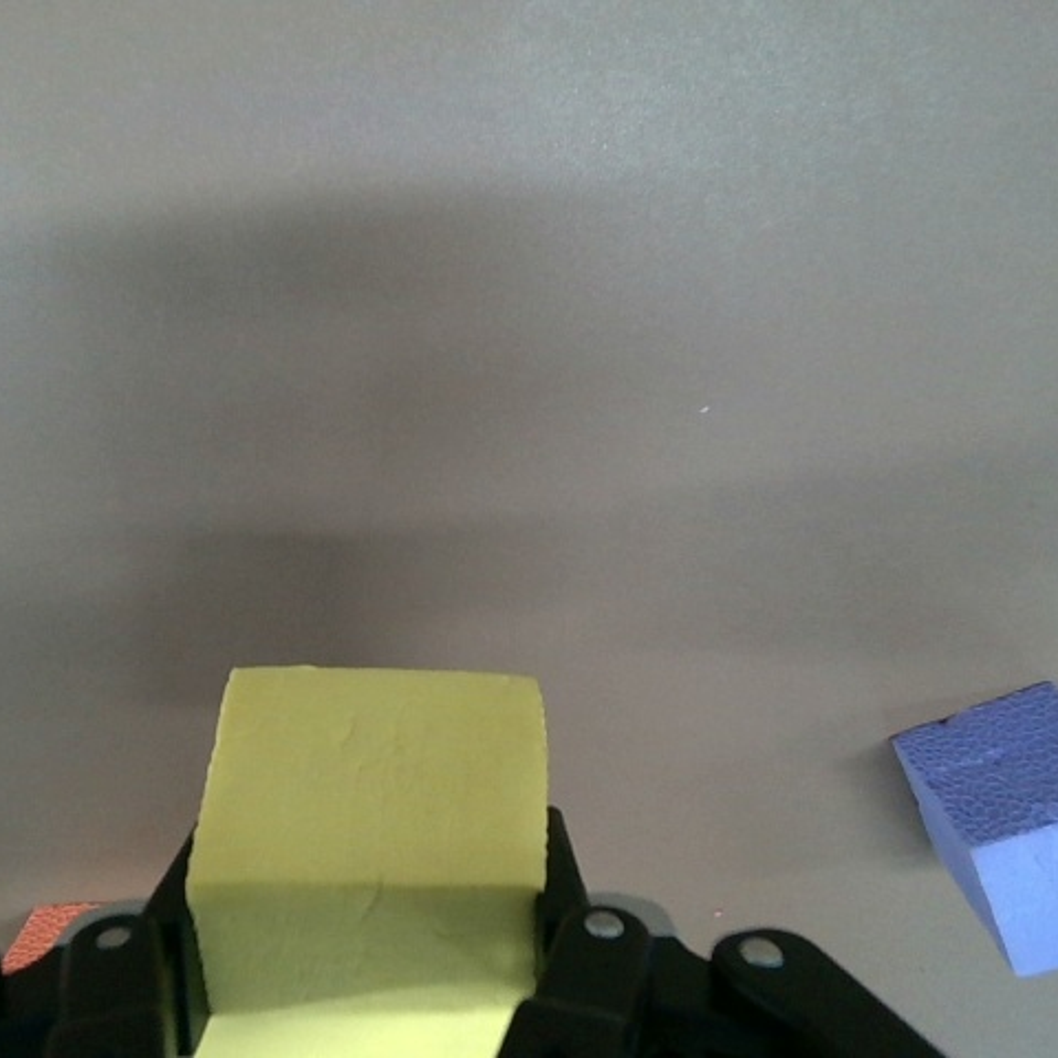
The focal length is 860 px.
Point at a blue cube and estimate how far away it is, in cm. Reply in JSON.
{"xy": [1028, 792], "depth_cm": 26.9}
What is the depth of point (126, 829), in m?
0.355
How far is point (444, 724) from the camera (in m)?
0.137
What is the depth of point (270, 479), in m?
0.292
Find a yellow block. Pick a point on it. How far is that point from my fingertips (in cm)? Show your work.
Where the fingertips would meet: pixel (380, 843), depth ≈ 16.4 cm
Yellow block: pixel (366, 871), depth ≈ 11.8 cm
Forward = object depth - fingertip depth = 11.8 - 16.4 = -4.6 cm
Right of the fingertips ≈ 0.1 cm
Down from the fingertips ≈ -1.3 cm
Distance = √(forward² + right² + down²) = √((-4.6)² + 0.1² + (-1.3)²) = 4.8 cm
